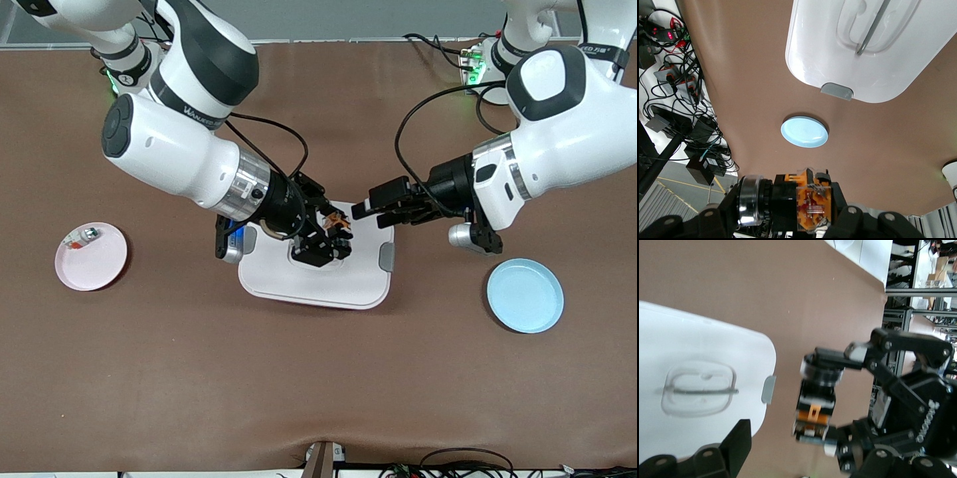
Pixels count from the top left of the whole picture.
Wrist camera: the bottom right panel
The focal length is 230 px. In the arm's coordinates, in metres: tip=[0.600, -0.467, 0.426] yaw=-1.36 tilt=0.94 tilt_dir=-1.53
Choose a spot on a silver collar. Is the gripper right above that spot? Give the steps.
Silver collar: at (821, 373)
Going straight down, the gripper lands at: (655, 370)
Error right in the picture ≈ 0.035 m
Error up in the picture ≈ 0.038 m
Picture right, in the arm's axes = (cos(yaw), sin(yaw)) = (cos(-1.36), sin(-1.36)) = (0.209, -0.978)
Picture up, in the arm's axes = (-sin(yaw), cos(yaw)) = (0.978, 0.209)
Move = error right × picture right + error up × picture up = 0.035 × (0.209, -0.978) + 0.038 × (0.978, 0.209) = (0.044, -0.026) m
Goal = tip + move = (0.600, -0.467) + (0.044, -0.026) = (0.644, -0.493) m
Length of the move = √(0.044² + (-0.026)²) = 0.051 m
Lined up (within 0.02 m)? 0.051 ≥ 0.02, so no
